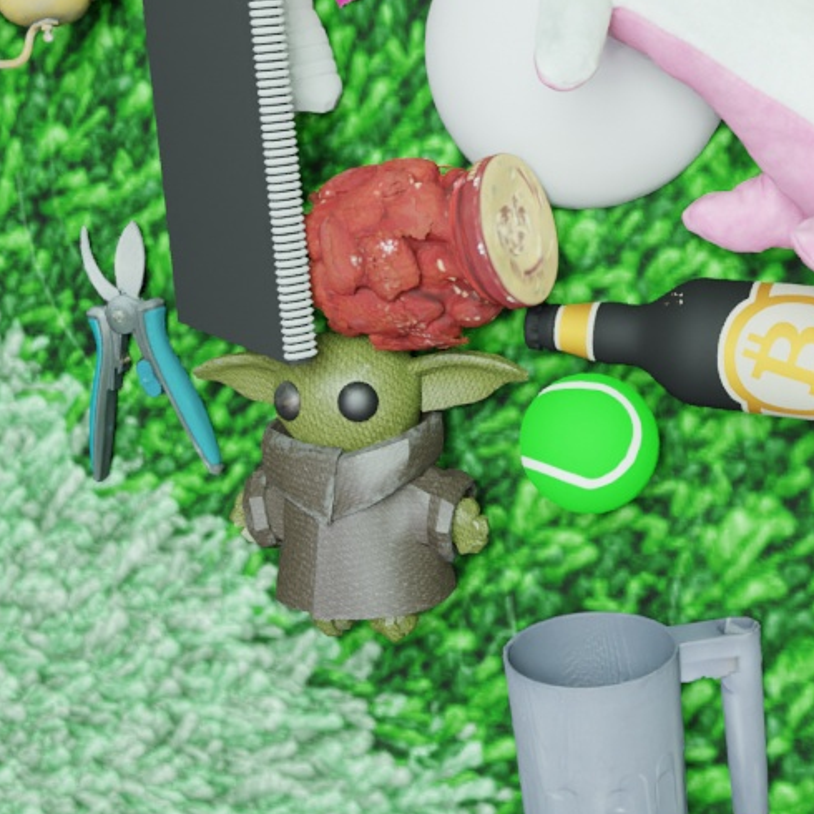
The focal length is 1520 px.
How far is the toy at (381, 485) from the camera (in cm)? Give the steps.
Edges: (197, 375), (527, 375)
Real size ≈ 16.4 cm
Apparent size = 527 − 197 = 330 px
Distance from the camera = focal length × real size ÷ apparent size = 1520 × 16.4 ÷ 330 = 75.5 cm
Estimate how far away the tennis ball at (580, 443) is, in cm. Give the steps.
Edges: (518, 443), (659, 443)
Real size ≈ 6.6 cm
Apparent size = 659 − 518 = 141 px
Distance from the camera = focal length × real size ÷ apparent size = 1520 × 6.6 ÷ 141 = 71.1 cm
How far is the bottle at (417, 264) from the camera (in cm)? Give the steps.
Edges: (308, 252), (559, 252)
Real size ≈ 11.7 cm
Apparent size = 559 − 308 = 251 px
Distance from the camera = focal length × real size ÷ apparent size = 1520 × 11.7 ÷ 251 = 70.9 cm
